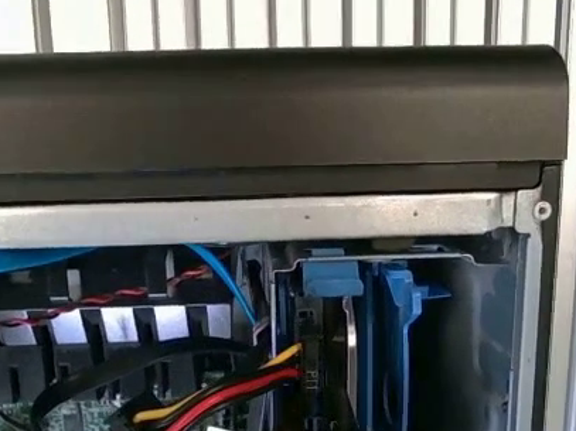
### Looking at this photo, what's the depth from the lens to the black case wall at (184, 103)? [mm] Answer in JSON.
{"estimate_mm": 138}

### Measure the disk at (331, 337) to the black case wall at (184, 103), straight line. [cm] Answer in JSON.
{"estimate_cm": 8.1}

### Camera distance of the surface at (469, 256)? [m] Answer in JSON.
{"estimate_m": 0.163}

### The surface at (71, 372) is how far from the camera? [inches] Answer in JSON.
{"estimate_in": 8.7}

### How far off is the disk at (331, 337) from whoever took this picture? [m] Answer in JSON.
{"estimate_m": 0.168}

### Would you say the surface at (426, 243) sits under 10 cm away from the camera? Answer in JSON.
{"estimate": false}

